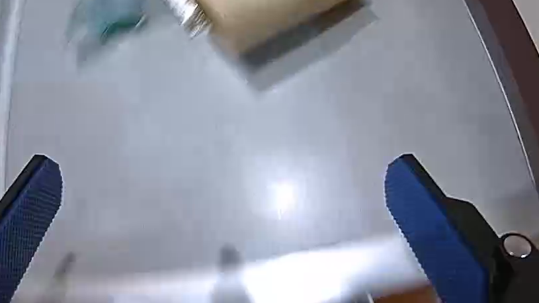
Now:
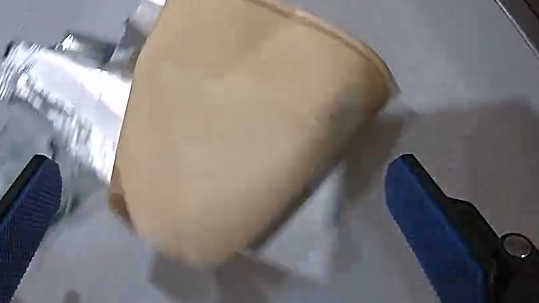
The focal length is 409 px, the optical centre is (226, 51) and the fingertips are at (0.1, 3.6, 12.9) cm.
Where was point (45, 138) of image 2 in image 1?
out of view
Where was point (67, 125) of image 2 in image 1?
out of view
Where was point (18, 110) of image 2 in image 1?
out of view
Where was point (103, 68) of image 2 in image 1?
out of view
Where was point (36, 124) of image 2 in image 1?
out of view
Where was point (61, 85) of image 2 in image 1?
out of view
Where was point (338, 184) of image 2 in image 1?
[320, 42]
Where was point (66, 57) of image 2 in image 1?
out of view
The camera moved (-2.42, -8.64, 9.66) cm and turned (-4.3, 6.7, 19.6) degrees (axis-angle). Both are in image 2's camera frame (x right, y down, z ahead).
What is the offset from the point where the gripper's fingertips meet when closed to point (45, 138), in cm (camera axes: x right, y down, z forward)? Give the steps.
Match in image 1: out of view, so can't triangulate
Estimated depth ≈ 17.1 cm
Right of the camera ≈ -8.3 cm
Down from the camera ≈ 4.0 cm
From the fingertips = (right, down, depth) − fingertips = (-8.3, 4.0, 17.1) − (0.1, 3.6, 12.9) = (-8.4, 0.4, 4.2) cm
Between the fingers? no
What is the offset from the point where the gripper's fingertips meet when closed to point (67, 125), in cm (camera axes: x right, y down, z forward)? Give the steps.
Match in image 1: out of view, so can't triangulate
Estimated depth ≈ 17.2 cm
Right of the camera ≈ -7.2 cm
Down from the camera ≈ 3.3 cm
From the fingertips = (right, down, depth) − fingertips = (-7.2, 3.3, 17.2) − (0.1, 3.6, 12.9) = (-7.3, -0.3, 4.3) cm
Between the fingers? no
